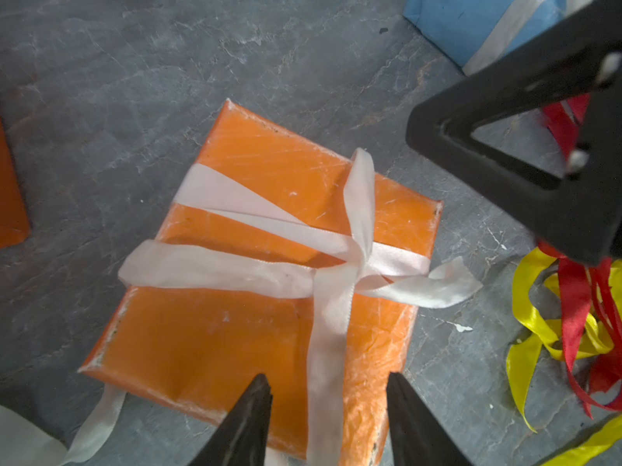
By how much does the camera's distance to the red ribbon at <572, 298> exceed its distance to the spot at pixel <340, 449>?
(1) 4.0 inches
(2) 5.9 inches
1
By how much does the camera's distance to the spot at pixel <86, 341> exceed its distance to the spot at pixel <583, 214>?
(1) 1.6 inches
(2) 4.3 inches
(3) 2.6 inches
2
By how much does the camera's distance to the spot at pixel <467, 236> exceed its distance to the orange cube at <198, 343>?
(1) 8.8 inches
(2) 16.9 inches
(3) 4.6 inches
3
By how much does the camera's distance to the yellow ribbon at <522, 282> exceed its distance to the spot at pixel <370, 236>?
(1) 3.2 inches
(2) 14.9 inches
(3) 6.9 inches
1
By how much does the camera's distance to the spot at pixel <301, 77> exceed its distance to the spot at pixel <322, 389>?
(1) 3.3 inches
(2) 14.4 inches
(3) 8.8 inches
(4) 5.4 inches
4
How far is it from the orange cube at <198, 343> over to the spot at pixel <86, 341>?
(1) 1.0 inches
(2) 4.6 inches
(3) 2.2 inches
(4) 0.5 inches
2
